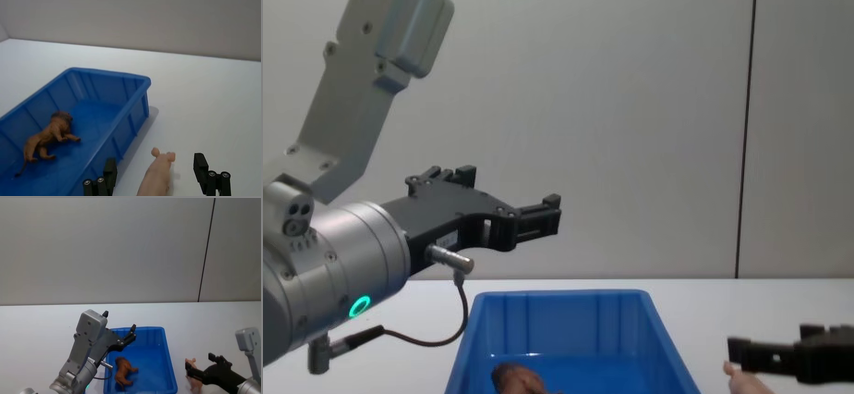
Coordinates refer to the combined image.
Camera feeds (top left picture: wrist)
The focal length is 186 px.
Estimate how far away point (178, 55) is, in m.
0.50
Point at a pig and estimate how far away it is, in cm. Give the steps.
Position in the image: (157, 176)
Edge pixels: (145, 174), (169, 183)
Size in the image = sqrt((169 - 145)^2 + (183 - 174)^2) = 26 px
Physical size: about 2.9 cm
Depth = focal length * physical size / size in the image = 186 * 2.9 / 26 = 20.7 cm
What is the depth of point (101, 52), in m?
0.57
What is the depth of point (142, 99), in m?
0.30
